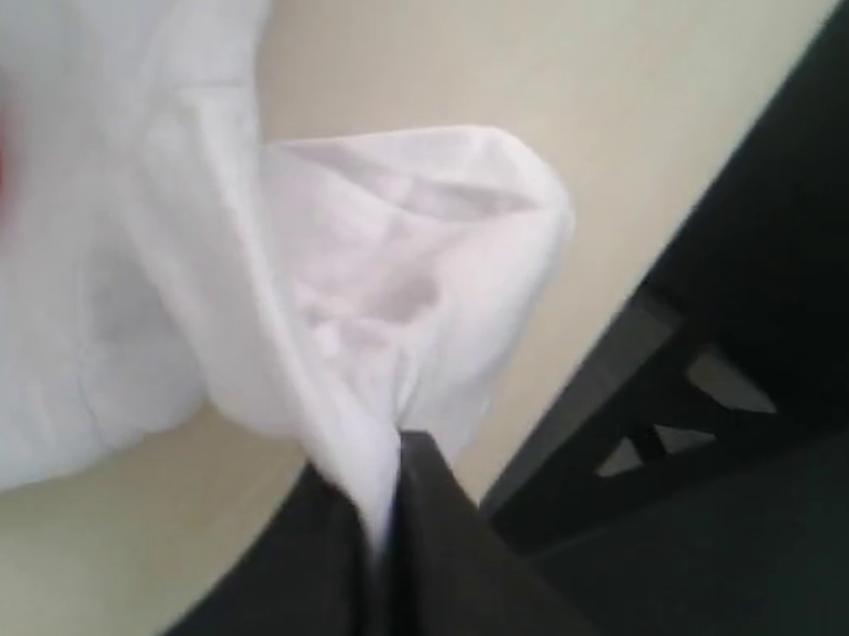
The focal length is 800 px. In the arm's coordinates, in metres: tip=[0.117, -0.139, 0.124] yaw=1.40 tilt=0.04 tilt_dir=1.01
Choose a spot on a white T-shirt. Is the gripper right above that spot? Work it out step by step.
White T-shirt: at (393, 246)
Going straight down, the gripper lands at: (362, 229)
Gap right in the picture: about 0.009 m
Gap up in the picture: about -0.005 m
Picture right, in the arm's axes = (cos(yaw), sin(yaw)) = (cos(1.40), sin(1.40)) = (0.170, 0.985)
Picture up, in the arm's axes = (-sin(yaw), cos(yaw)) = (-0.985, 0.170)
Move = gap right * picture right + gap up * picture up = 0.009 * (0.170, 0.985) + (-0.005) * (-0.985, 0.170) = (0.006, 0.008) m
Goal = tip + move = (0.117, -0.139) + (0.006, 0.008) = (0.123, -0.131) m
Distance to move = sqrt(0.006^2 + 0.008^2) = 0.010 m
Lined up (within 0.02 m)? 0.010 < 0.02, so yes
